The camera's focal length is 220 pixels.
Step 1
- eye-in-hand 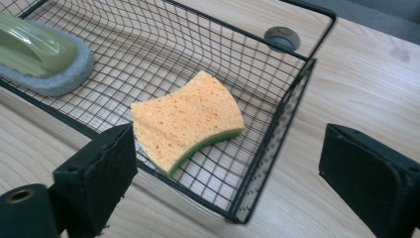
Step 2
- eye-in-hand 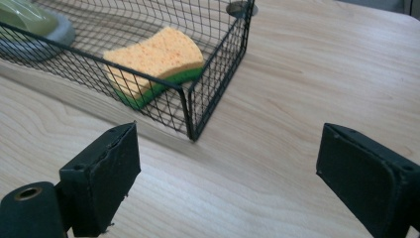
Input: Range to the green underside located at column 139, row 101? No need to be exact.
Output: about 218 millimeters
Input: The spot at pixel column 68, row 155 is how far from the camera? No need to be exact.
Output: about 202 millimeters
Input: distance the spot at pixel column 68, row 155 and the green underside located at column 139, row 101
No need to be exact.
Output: about 82 millimeters
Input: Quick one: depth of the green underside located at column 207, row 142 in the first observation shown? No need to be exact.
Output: about 204 millimeters
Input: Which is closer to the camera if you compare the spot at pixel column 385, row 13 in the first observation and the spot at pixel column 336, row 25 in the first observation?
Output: the spot at pixel column 336, row 25 in the first observation
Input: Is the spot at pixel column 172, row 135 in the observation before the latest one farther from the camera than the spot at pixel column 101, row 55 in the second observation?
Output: no
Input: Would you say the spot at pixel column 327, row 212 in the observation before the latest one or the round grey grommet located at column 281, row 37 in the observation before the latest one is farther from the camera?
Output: the round grey grommet located at column 281, row 37 in the observation before the latest one
